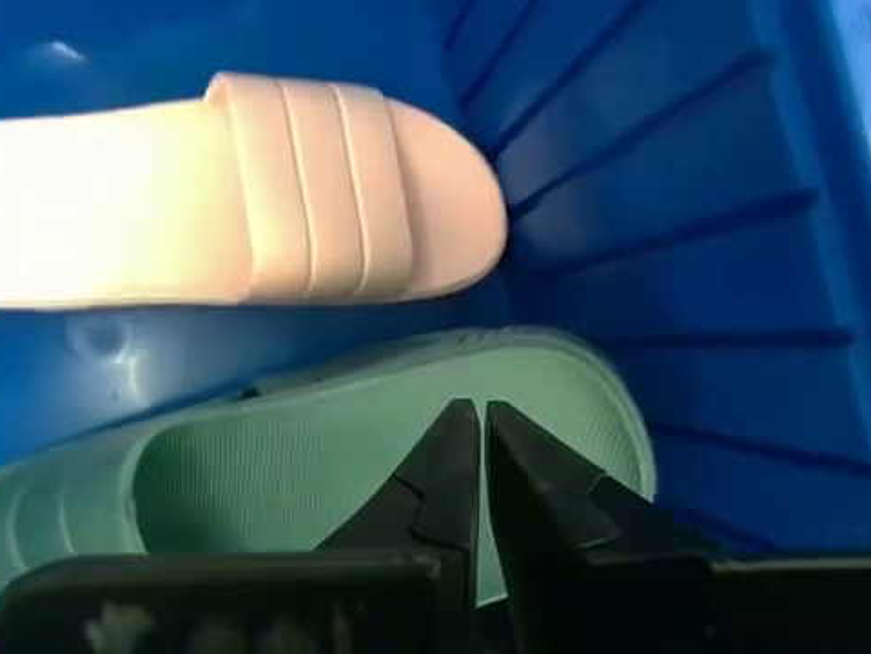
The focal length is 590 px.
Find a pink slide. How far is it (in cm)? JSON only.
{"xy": [285, 191], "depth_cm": 22.7}
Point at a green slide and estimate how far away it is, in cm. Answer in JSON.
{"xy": [242, 475], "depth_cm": 17.5}
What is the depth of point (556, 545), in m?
0.063
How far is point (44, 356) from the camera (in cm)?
24.9
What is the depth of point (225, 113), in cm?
24.2
